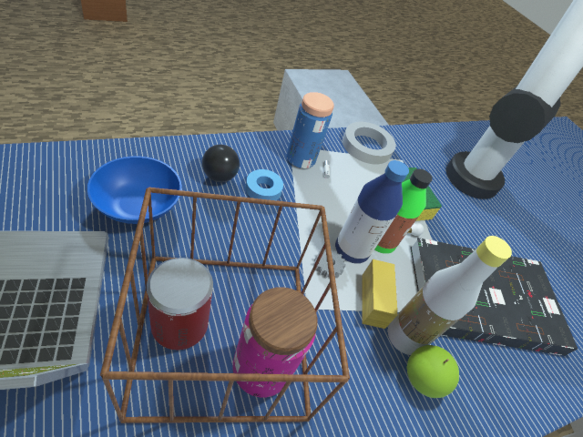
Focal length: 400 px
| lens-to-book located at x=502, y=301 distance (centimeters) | 64.6 |
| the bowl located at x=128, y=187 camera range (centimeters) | 66.1 |
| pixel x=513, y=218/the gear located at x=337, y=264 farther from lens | pixel x=513, y=218 |
